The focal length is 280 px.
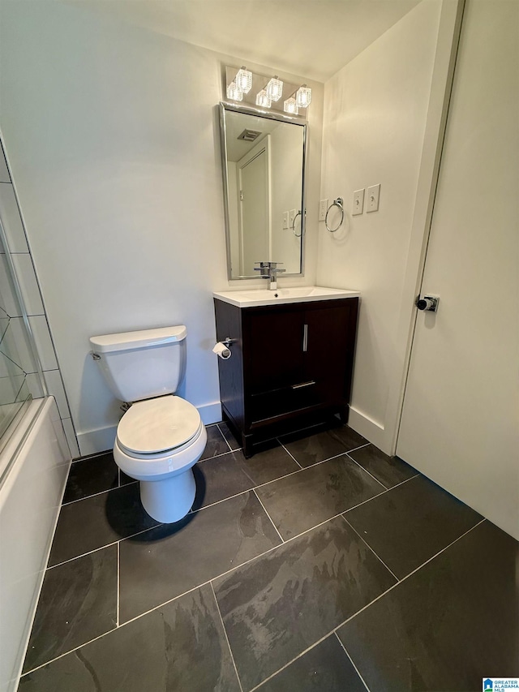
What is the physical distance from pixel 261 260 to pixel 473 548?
1.72m

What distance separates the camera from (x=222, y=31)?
1.28 meters

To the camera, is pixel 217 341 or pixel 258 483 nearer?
pixel 258 483

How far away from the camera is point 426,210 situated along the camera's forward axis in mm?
1195

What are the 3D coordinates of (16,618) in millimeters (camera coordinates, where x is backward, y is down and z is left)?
(-806, 797, 710)

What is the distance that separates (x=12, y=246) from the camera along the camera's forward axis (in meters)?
1.26

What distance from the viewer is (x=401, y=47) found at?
1222 mm

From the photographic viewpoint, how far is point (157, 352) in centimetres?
143

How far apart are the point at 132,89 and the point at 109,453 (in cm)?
192

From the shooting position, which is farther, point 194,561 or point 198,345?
point 198,345

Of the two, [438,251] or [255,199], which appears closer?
[438,251]

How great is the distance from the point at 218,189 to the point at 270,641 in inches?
76.7

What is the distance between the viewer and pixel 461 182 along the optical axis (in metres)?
1.08

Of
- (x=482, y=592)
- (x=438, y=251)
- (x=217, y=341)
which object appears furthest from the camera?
(x=217, y=341)

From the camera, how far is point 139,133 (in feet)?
4.46

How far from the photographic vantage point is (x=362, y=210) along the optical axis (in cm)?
151

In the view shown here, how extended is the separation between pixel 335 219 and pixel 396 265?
558 millimetres

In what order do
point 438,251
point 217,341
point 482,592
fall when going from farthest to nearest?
point 217,341 → point 438,251 → point 482,592

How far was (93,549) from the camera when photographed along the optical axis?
1104mm

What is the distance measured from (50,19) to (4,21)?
17cm

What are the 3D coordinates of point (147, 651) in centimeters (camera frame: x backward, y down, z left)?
(-82, 91, 33)

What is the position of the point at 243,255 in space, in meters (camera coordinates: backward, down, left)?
(-1.72, -0.57, 0.10)

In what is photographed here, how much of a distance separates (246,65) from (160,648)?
2.51 meters
